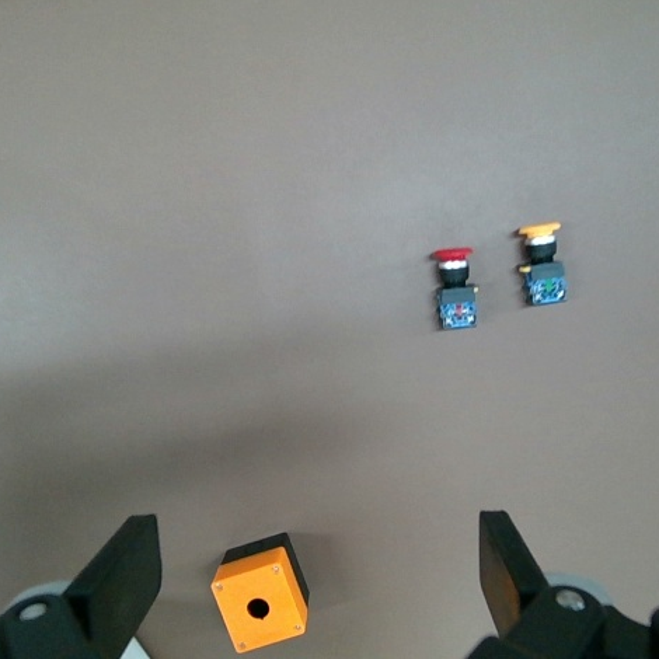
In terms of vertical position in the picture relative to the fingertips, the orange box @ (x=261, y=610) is further down.
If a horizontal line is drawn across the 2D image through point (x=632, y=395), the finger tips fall below it.
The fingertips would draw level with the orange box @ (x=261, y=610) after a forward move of 33.6 centimetres.
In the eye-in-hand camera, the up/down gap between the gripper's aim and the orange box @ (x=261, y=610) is 26.0 centimetres down.
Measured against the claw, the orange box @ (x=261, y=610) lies left.
